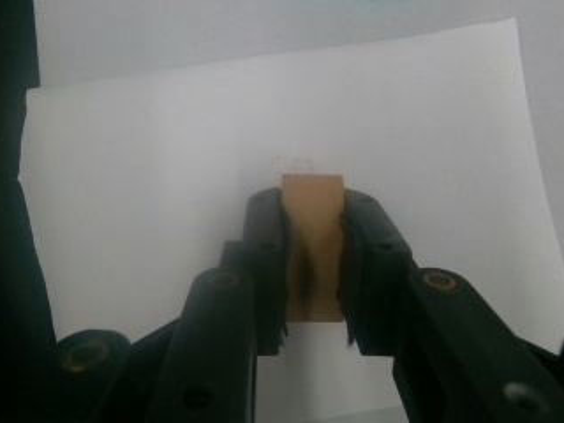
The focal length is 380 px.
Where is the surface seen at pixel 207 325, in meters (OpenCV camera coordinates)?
(-0.012, 0.018, 0.061)

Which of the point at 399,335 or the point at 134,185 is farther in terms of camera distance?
the point at 134,185

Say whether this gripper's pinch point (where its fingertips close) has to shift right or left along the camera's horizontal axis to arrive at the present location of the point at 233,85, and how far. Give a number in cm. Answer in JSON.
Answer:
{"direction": "left", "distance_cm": 2.3}

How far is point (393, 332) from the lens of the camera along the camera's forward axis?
0.08m

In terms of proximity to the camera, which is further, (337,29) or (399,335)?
(337,29)

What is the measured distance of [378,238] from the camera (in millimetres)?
78

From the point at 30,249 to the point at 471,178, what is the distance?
13.5 cm

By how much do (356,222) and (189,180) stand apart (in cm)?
5.5

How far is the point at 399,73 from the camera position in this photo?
0.394 ft

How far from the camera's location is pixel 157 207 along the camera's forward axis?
0.11 m

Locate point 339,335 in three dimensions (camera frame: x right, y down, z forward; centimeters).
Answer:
(1.6, 3.6, 11.0)

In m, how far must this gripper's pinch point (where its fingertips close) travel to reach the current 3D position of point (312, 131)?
0.03

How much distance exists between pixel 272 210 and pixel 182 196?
0.126 feet

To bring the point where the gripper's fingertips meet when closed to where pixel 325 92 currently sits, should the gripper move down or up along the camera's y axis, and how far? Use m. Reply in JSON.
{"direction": "up", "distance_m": 0.043}

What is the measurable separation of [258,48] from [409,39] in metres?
0.05

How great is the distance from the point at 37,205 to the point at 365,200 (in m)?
0.10

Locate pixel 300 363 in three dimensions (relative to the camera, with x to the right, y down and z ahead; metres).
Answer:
(0.005, 0.044, 0.111)

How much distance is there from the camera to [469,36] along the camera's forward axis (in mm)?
122

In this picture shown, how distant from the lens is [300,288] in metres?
0.09

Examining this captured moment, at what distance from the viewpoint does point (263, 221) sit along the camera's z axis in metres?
0.09

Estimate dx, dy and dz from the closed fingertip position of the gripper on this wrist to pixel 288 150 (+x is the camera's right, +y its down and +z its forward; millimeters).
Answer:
(-6, -25, 4)

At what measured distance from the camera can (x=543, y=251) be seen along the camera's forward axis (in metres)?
0.12

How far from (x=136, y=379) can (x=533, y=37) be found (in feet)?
0.48

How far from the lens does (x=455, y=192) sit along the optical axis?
117 mm

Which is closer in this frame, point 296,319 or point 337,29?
point 296,319
